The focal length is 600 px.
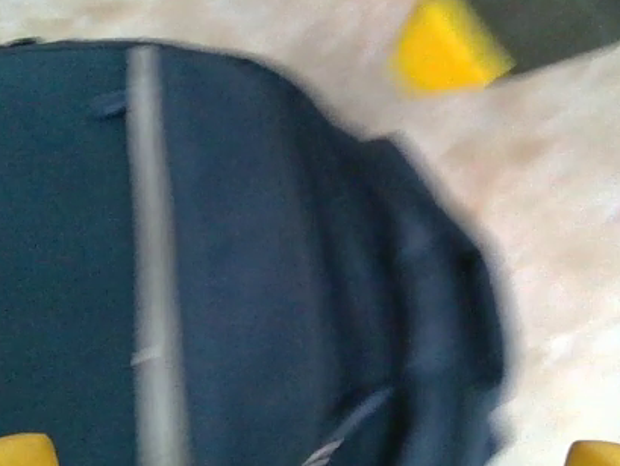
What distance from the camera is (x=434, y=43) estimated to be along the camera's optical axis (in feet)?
0.598

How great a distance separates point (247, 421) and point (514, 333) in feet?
0.552

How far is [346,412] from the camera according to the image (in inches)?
7.87

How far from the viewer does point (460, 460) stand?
0.662 ft

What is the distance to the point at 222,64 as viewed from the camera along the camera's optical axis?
10.91 inches

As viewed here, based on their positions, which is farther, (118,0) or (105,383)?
(118,0)

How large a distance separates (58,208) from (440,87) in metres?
0.148

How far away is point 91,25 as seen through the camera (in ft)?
1.489

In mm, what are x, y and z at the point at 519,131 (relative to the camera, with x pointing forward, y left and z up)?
(380, -132, 64)

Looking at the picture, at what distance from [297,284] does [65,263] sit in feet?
0.276

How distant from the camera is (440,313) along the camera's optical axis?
22.4 centimetres

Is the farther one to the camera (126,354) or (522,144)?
(522,144)

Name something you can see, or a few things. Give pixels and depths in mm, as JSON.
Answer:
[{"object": "bag", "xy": [25, 339], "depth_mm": 198}]

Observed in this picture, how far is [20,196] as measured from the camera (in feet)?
0.760

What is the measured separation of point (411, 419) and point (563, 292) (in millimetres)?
153

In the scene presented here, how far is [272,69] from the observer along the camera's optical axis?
291 millimetres

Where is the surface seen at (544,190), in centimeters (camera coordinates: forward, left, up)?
(35.2, -13.8, 2.5)

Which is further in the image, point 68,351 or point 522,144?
point 522,144
